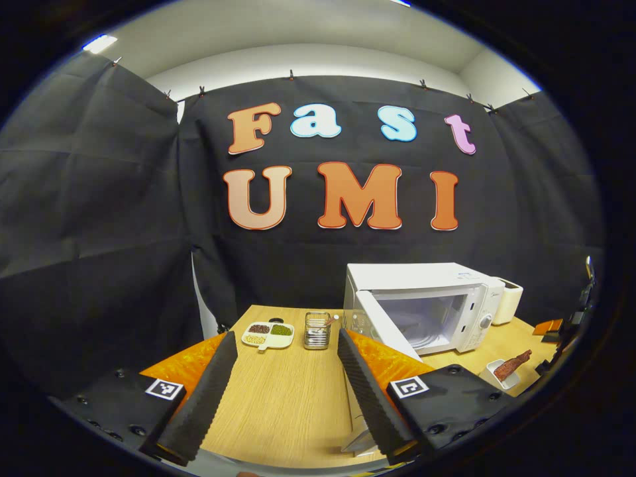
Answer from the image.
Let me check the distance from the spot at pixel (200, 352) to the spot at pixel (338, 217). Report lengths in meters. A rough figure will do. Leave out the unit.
0.82
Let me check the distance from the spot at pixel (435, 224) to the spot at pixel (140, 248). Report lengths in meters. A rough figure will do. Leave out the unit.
1.28
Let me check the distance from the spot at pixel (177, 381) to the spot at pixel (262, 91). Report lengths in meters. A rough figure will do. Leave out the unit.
1.29
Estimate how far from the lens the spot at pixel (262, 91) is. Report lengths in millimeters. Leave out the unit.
862
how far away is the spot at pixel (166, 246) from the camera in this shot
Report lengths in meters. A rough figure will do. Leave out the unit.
0.77
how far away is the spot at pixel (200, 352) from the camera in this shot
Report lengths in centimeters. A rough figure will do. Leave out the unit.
10
